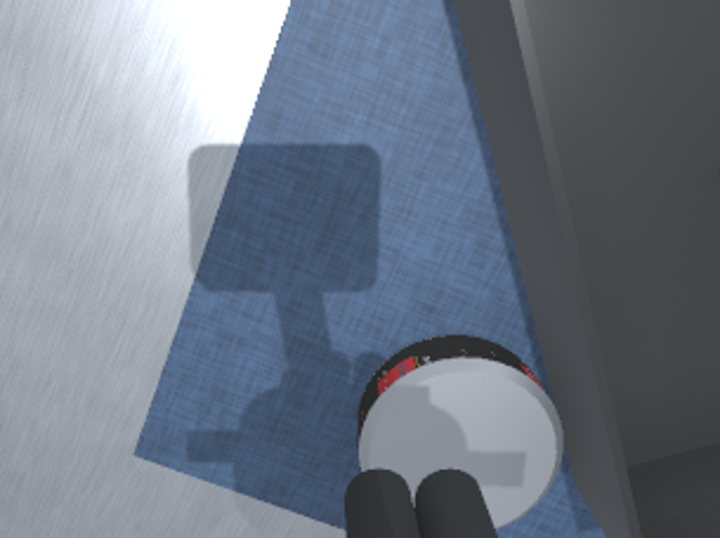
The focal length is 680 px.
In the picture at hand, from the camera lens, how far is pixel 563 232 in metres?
0.210

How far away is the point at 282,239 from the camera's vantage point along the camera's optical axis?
29.0cm

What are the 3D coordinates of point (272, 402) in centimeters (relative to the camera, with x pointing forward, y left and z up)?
(30.9, 4.1, -6.2)

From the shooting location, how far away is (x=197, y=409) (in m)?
0.309

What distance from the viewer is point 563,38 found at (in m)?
0.271

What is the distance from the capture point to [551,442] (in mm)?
279

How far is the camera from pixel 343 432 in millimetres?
314

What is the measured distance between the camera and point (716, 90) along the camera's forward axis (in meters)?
0.278

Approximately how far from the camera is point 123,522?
1.063 feet

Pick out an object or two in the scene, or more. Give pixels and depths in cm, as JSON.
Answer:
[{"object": "can", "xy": [463, 421], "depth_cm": 27.6}, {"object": "bin", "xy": [671, 251], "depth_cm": 29.4}]
